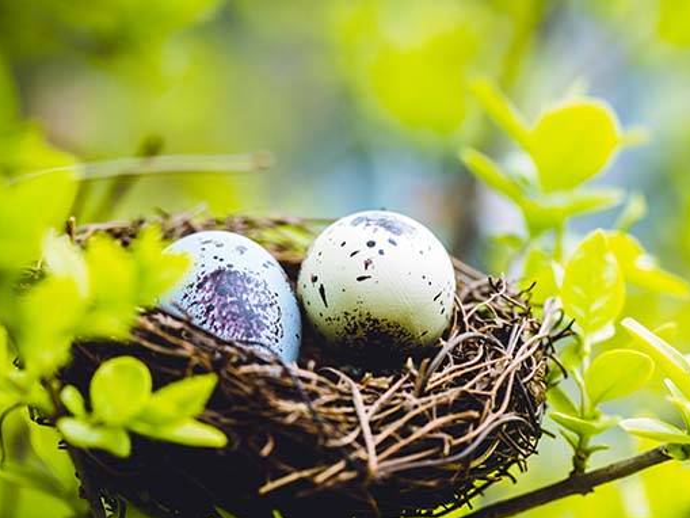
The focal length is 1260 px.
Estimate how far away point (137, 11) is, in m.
0.291
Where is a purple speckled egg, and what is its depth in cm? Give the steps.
Position in the image: (377, 285)
Edges: (301, 265), (452, 304)
Size in pixels = sqrt((452 - 301)^2 + (304 - 265)^2) = 156 px
Real size ≈ 2.8 cm
Distance from the camera = focal length * real size / size in pixels = 1260 * 2.8 / 156 = 22.6 cm
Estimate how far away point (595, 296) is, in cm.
21.0
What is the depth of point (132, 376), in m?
0.161
